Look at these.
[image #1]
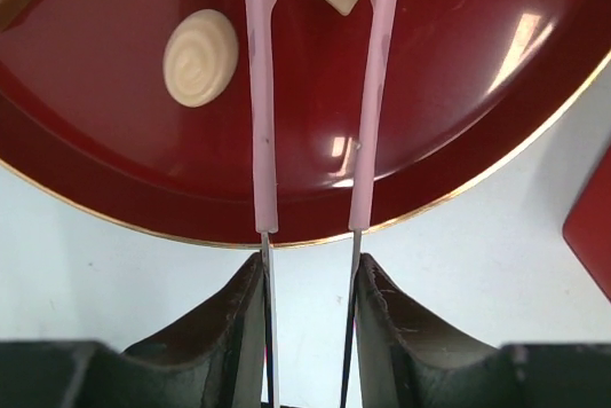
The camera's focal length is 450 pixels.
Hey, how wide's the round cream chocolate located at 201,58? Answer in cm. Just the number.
2.8
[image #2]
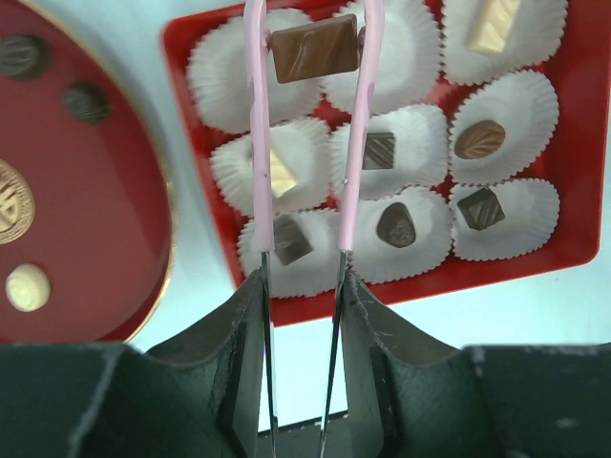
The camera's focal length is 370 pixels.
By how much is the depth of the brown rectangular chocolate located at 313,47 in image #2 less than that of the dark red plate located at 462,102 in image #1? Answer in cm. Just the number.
4.4
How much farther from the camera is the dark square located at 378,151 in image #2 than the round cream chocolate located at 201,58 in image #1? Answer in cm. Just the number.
9.7
